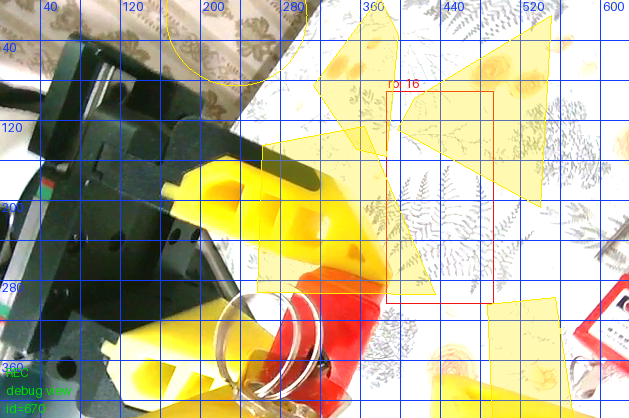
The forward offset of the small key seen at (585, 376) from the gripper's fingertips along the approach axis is 10.3 cm.
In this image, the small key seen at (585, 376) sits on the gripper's right.
